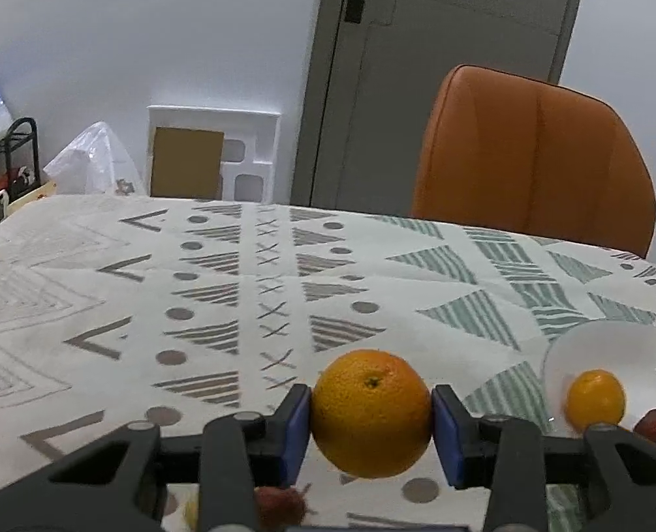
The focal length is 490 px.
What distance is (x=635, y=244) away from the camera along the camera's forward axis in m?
0.731

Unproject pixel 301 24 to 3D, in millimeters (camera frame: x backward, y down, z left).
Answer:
(-1452, -790, 101)

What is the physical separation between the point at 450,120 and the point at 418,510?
0.563m

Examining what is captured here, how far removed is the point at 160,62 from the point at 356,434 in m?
1.645

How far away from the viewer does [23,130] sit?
149.9cm

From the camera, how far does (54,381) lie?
23.8 centimetres

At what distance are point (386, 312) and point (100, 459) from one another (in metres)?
0.265

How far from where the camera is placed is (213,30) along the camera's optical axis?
4.730ft

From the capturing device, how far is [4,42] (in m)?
1.355

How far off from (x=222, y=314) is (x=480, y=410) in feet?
0.574

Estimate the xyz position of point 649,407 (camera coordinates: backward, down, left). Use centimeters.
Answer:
(-27.2, 9.8, -22.1)

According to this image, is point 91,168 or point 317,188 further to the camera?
point 317,188

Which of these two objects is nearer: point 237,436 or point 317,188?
point 237,436

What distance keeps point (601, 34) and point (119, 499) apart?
173.3cm

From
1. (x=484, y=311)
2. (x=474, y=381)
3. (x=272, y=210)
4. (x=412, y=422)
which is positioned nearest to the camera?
(x=412, y=422)

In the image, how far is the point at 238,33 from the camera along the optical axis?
145.4cm

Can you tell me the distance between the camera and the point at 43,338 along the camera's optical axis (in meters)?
0.268

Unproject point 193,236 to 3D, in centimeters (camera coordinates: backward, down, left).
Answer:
(-40.5, -2.5, 11.5)

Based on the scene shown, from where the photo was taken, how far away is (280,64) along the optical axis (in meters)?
1.517

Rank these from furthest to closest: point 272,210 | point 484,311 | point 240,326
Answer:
1. point 272,210
2. point 484,311
3. point 240,326

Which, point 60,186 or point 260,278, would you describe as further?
point 60,186

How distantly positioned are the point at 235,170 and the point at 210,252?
1.319 m

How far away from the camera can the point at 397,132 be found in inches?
64.78
